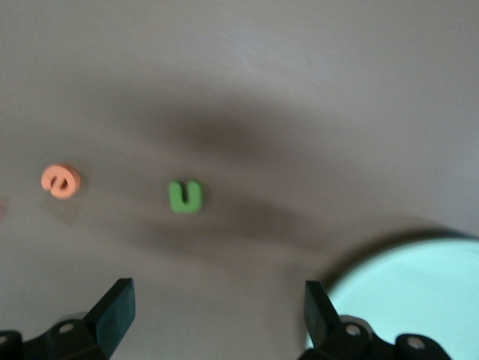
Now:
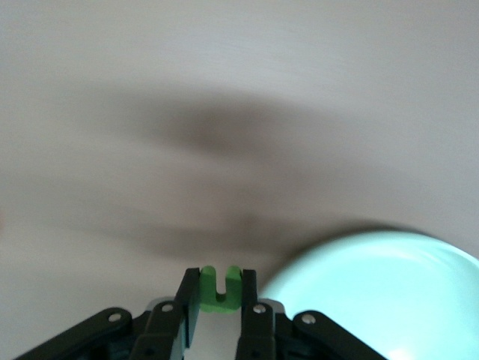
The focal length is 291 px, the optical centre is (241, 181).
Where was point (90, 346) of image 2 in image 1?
on the gripper
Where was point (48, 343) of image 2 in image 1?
on the gripper
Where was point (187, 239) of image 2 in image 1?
[273, 224]
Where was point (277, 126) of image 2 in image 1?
[386, 128]
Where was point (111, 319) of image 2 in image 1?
on the gripper
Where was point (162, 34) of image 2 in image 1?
[298, 23]
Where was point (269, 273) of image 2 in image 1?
[344, 268]
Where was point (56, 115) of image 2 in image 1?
[175, 85]
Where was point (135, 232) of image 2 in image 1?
[224, 210]
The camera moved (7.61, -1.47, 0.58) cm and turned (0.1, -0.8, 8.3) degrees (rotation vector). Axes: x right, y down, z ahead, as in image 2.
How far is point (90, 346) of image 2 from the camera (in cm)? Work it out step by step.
In image 1: it moves with the camera, so can't triangulate
Depth ≈ 9.6 cm
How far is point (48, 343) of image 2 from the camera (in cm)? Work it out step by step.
In image 1: it moves with the camera, so can't triangulate
Depth ≈ 9.7 cm
